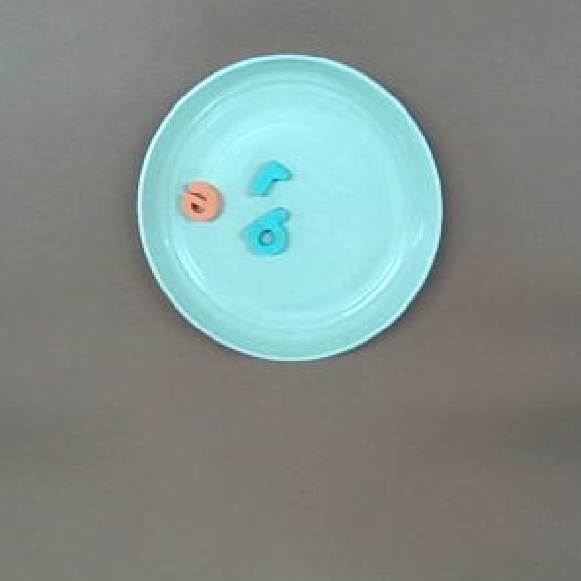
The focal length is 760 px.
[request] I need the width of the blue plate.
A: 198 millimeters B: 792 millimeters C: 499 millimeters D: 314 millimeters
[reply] A
